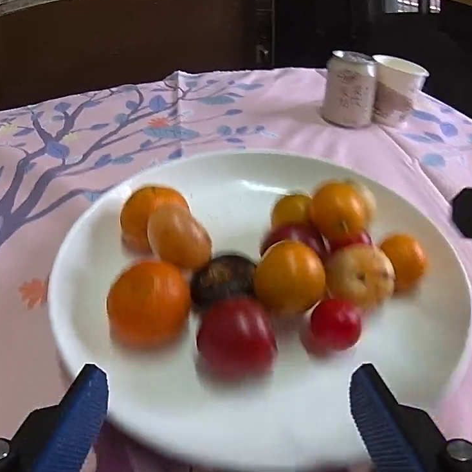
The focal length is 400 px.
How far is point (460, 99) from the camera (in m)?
1.233
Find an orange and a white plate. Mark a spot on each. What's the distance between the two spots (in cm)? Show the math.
Orange: pixel (149, 297), depth ≈ 19.6 cm
White plate: pixel (289, 422), depth ≈ 18.3 cm
Offset across the image ≈ 9.2 cm
Depth offset = 19.6 - 18.3 = 1.3 cm
Distance = sqrt(offset across the image^2 + depth offset^2) = sqrt(9.2^2 + 1.3^2) = 9.3 cm
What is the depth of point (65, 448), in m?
0.083
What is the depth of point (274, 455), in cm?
14.8
